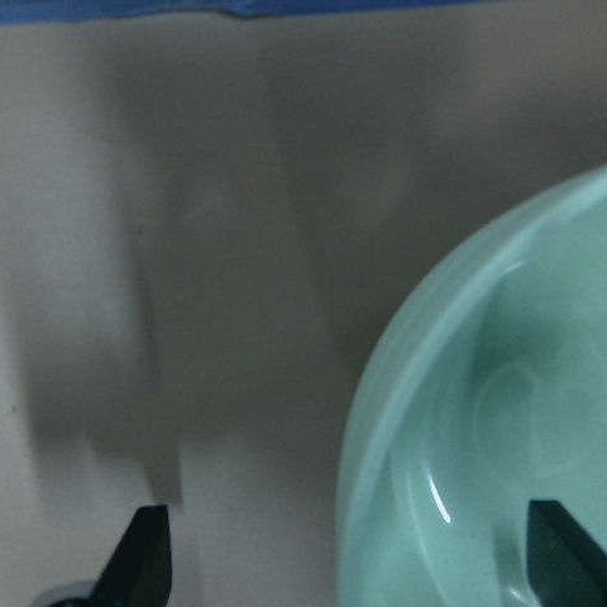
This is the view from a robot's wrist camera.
Quick one: in the hand's frame, is the green bowl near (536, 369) up or down from the tool line, and how far, in inches? Tell me briefly.
Answer:
1.5 in up relative to the gripper axis.
By how much, and which way, is the green bowl off to the side of the gripper, in inches? Answer in a sentence.
Answer:
That's 2.1 in to the right.
